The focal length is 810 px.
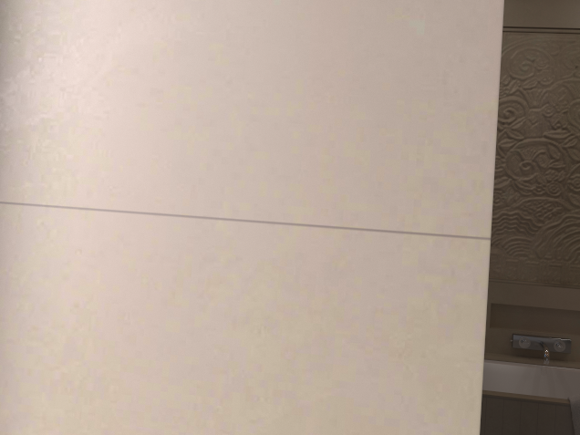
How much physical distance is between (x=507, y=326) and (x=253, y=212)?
378 cm

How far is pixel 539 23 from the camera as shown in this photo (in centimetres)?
413

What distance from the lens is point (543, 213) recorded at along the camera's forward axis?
4.15 m

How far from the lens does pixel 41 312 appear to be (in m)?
0.66

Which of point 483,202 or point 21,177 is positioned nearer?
point 483,202

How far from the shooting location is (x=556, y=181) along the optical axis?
414 centimetres

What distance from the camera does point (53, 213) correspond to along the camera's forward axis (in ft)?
2.18

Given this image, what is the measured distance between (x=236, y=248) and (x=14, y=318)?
0.64ft

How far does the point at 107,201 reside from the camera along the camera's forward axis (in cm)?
66

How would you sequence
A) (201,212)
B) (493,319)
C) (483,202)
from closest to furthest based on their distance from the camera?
(483,202)
(201,212)
(493,319)

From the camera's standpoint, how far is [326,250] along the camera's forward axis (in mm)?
622

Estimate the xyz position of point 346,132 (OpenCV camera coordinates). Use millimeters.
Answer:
(43, -65, 620)

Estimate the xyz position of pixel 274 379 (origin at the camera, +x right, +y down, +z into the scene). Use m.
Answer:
(-0.01, 0.12, 0.63)

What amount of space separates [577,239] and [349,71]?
3777 millimetres

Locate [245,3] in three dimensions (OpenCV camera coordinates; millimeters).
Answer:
(-35, -171, 636)

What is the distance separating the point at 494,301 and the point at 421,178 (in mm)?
3704

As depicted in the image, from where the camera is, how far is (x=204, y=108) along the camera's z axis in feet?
2.10

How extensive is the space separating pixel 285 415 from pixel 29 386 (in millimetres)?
212

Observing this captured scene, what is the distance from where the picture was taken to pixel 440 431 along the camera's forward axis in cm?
61

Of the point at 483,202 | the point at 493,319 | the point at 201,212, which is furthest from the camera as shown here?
the point at 493,319

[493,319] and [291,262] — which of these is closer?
[291,262]

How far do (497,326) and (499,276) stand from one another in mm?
253

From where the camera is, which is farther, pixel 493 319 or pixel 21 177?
pixel 493 319
